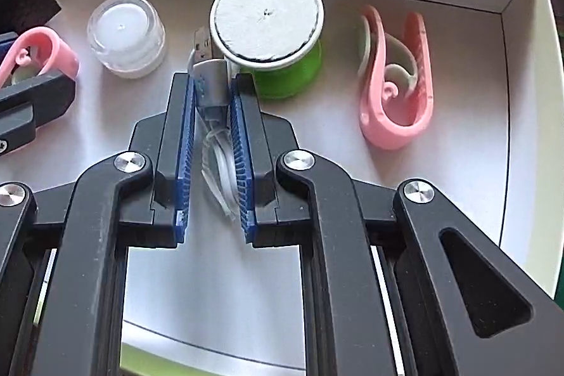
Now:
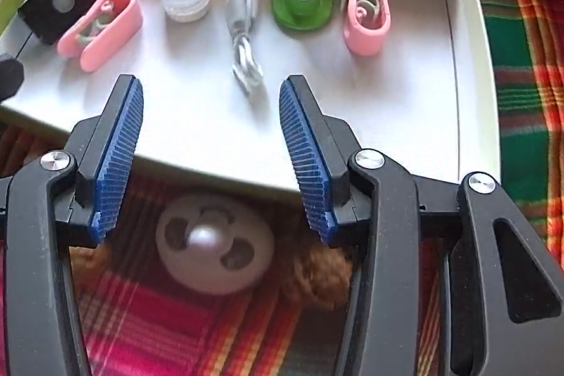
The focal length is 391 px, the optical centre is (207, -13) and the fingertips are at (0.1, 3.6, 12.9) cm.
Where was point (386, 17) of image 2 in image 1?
[427, 101]
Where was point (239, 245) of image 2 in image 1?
out of view
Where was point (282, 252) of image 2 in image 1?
out of view
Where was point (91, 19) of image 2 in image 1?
[6, 74]
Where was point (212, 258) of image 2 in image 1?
out of view
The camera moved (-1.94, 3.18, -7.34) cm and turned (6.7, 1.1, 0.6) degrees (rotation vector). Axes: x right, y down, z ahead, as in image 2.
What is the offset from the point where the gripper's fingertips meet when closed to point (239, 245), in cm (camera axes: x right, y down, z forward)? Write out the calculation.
Match in image 1: out of view, so can't triangulate
Estimated depth: about 11.4 cm
Right of the camera: about 1.1 cm
Down from the camera: about 9.0 cm
From the fingertips = (right, down, depth) - fingertips = (1.1, 9.0, 11.4) - (0.1, 3.6, 12.9) = (1.0, 5.4, -1.5) cm
Is that point where the fingertips would close? no
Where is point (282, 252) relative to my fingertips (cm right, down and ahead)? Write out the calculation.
Match in image 1: out of view, so can't triangulate
Estimated depth: about 11.6 cm
Right of the camera: about 2.7 cm
Down from the camera: about 9.6 cm
From the fingertips = (right, down, depth) - fingertips = (2.7, 9.6, 11.6) - (0.1, 3.6, 12.9) = (2.6, 6.0, -1.3) cm
Is that point where the fingertips would close? no
